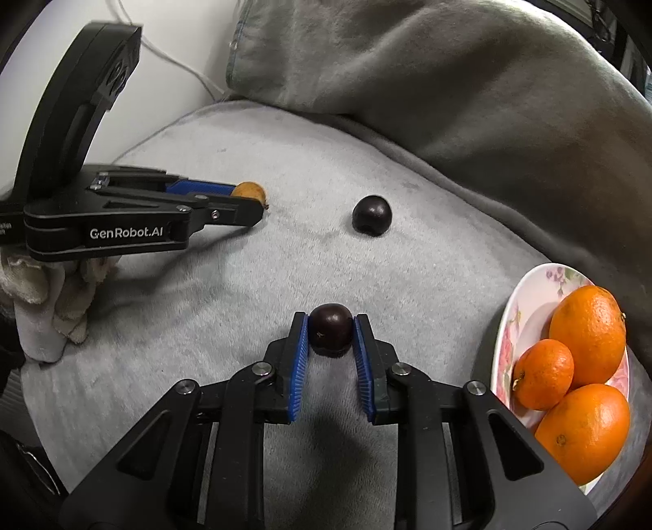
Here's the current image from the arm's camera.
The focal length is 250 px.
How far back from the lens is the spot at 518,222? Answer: Somewhere near 186 millimetres.
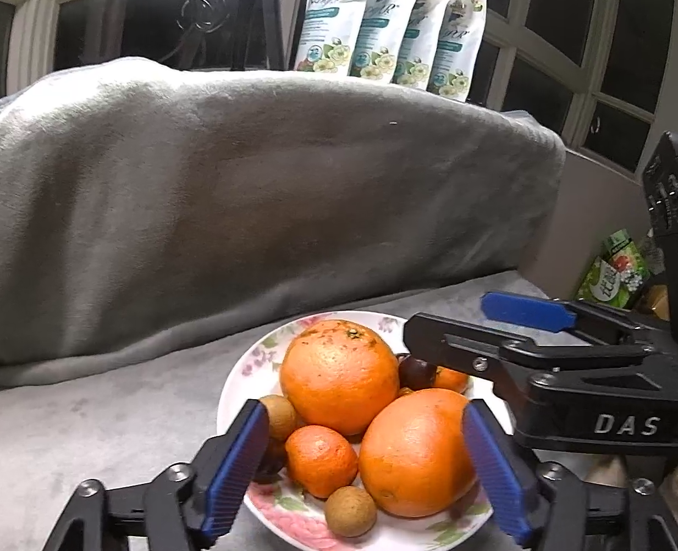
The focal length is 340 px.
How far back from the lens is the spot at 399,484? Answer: Somewhere near 128 millimetres.
